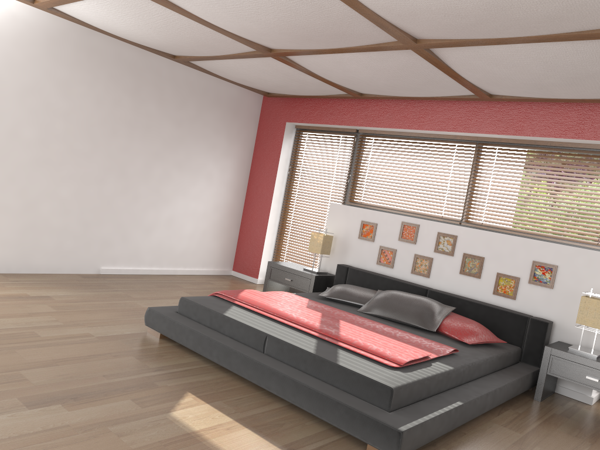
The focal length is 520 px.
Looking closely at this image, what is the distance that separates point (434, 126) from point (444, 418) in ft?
10.7

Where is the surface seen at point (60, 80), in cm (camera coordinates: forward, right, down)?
(493, -227, -137)

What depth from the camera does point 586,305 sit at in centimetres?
391

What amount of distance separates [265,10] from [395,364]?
233 cm

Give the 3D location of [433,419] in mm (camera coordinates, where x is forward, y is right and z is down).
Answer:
(2717, 700, 1016)

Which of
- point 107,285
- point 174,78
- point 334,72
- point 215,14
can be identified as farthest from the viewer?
point 174,78

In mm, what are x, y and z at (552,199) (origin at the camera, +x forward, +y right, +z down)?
(4670, 2273, -229)

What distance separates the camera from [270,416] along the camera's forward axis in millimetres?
2801

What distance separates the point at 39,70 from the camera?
188 inches

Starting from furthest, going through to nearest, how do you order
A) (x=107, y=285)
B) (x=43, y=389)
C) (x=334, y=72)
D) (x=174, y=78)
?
(x=174, y=78)
(x=107, y=285)
(x=334, y=72)
(x=43, y=389)

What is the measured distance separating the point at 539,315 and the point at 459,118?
78.6 inches

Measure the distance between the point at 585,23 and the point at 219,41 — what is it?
2.77 m

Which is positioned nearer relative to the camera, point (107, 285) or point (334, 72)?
point (334, 72)

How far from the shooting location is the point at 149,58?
5.57 metres

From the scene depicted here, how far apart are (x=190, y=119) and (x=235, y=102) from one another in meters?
0.72

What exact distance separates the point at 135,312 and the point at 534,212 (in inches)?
144

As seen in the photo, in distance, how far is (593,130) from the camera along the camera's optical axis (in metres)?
4.33

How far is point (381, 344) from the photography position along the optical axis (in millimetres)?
3324

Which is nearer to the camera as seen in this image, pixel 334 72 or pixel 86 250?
pixel 334 72

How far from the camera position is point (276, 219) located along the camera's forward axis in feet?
22.2

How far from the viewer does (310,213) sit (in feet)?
21.2

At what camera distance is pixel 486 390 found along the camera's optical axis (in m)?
3.34

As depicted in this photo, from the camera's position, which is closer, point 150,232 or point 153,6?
point 153,6
